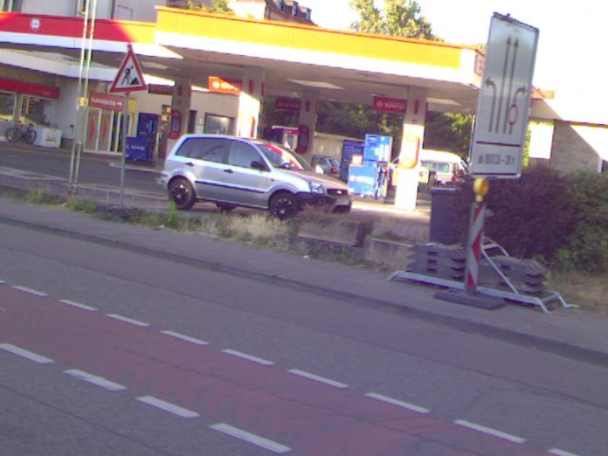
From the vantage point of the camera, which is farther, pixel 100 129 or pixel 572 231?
pixel 100 129

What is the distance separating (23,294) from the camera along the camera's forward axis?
8412 mm

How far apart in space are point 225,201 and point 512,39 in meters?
7.49

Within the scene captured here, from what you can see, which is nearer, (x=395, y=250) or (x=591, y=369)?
(x=591, y=369)

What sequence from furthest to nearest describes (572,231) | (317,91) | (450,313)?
(317,91)
(572,231)
(450,313)

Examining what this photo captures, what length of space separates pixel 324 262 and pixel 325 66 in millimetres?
10300

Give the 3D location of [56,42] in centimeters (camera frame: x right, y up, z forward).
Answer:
(-756, 552, 2717)

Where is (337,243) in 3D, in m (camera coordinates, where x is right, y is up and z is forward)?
(0.55, -0.22, 13.39)

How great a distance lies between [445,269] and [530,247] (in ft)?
6.02

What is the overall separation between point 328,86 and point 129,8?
53.2 metres

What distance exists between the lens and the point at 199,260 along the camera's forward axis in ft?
39.7

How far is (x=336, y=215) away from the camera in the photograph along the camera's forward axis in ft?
45.3

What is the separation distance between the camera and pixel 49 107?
143 feet

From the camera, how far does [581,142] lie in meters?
30.2

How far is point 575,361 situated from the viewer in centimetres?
863

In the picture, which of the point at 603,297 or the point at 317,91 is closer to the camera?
the point at 603,297

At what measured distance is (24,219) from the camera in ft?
48.3

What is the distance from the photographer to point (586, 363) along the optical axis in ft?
28.3

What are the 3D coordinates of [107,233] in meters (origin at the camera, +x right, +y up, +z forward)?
(-3.06, -0.07, 13.99)

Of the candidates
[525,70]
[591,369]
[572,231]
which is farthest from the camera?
[572,231]

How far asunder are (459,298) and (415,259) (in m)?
1.20

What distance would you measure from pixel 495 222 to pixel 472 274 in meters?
2.02

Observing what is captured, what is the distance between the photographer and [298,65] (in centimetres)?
2285
